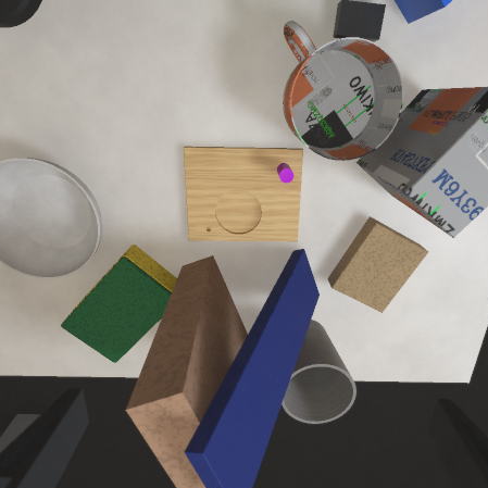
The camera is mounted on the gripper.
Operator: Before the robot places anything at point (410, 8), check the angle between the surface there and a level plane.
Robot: 90 degrees
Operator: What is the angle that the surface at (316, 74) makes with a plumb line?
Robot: 90 degrees
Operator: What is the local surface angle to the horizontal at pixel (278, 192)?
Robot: 0 degrees
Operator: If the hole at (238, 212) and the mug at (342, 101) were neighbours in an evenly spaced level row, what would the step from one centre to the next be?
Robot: 5 inches
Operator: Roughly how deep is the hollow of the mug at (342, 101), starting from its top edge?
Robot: 3 inches
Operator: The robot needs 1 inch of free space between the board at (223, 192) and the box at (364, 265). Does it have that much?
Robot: yes
